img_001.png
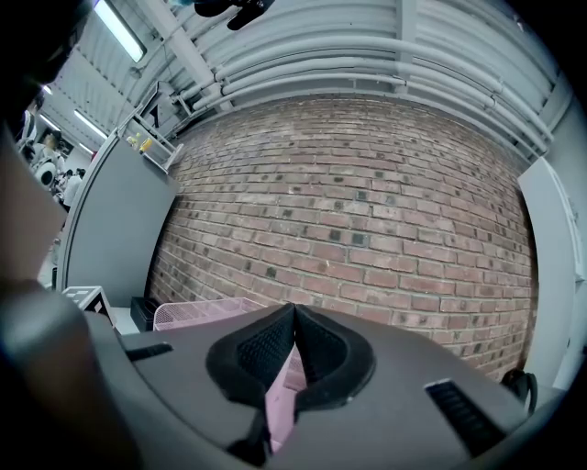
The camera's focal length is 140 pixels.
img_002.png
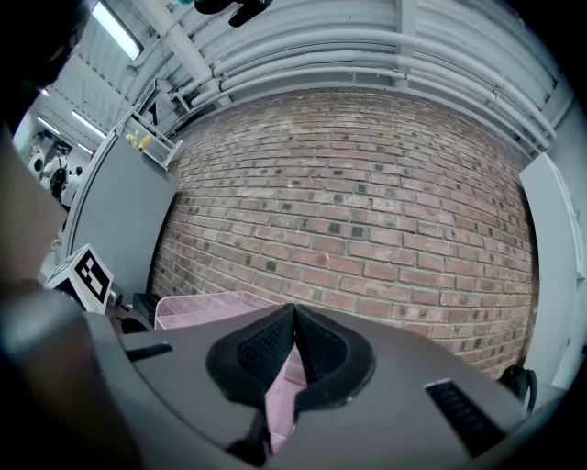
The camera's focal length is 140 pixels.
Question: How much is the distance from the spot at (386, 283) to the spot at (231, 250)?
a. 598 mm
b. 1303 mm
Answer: a.

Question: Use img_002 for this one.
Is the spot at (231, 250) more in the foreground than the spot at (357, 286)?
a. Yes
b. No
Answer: b.

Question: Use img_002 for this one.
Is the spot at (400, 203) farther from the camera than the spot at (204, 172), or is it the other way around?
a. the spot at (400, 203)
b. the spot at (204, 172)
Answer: b.

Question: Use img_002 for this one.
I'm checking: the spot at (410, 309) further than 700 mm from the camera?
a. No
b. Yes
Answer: a.

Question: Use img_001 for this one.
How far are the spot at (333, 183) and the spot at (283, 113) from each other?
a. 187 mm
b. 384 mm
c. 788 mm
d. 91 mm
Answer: c.

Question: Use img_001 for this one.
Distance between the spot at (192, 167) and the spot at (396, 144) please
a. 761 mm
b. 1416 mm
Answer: b.

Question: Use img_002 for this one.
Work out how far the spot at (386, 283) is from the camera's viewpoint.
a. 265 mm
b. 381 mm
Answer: b.

